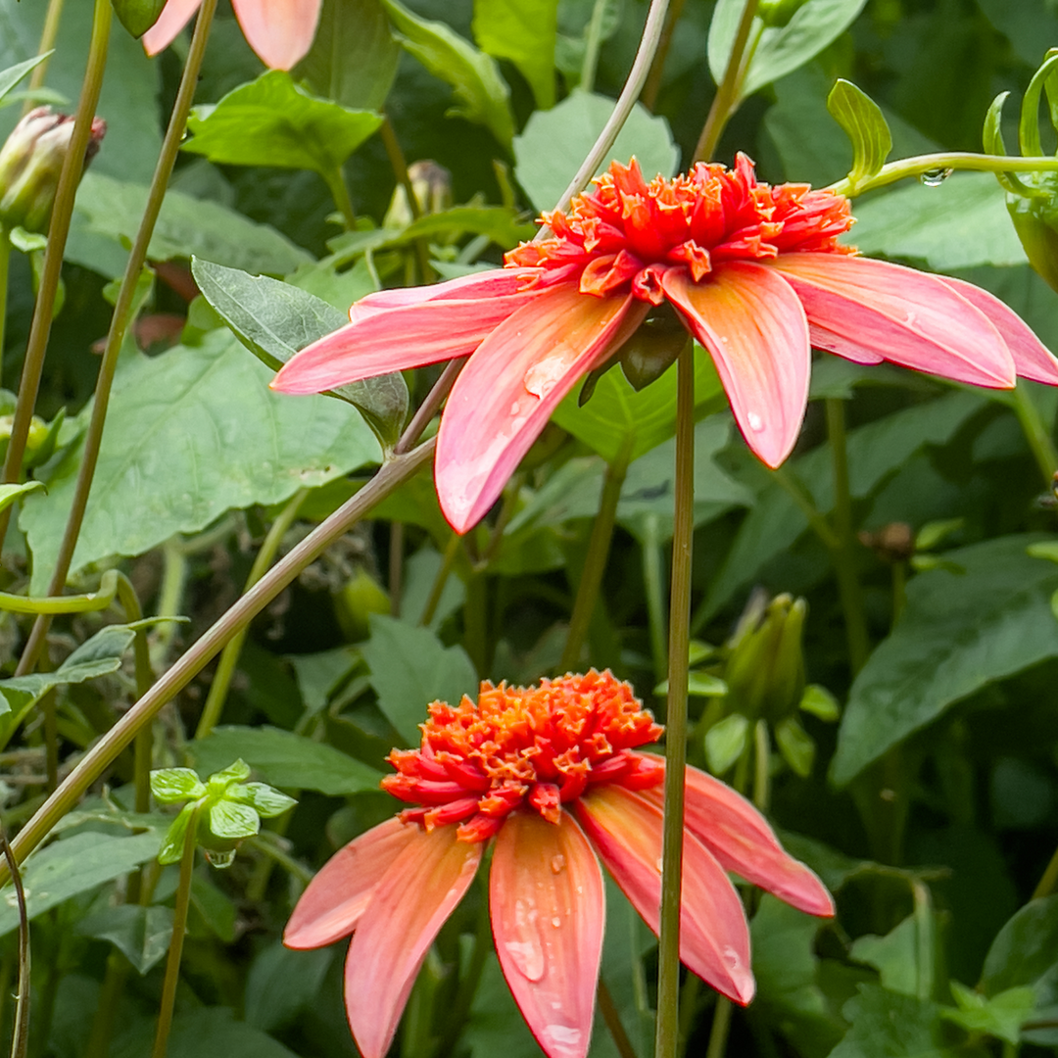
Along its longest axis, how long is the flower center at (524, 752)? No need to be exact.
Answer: Looks like 4 cm.
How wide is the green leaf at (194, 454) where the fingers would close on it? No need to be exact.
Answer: 5 cm
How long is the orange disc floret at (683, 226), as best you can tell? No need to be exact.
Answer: About 4 cm.
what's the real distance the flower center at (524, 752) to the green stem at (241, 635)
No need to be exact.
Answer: Approximately 8 cm.
